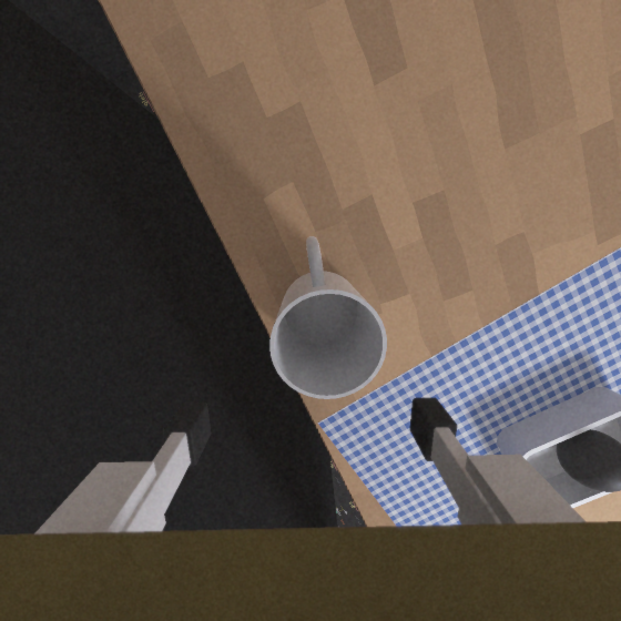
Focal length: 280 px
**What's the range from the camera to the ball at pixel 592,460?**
11.8 in

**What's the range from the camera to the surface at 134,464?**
3.1 in

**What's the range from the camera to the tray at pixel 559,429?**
12.5 in

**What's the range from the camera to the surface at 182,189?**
36.6 in

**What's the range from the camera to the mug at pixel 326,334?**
12.3 in

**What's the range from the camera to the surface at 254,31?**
9.6 in

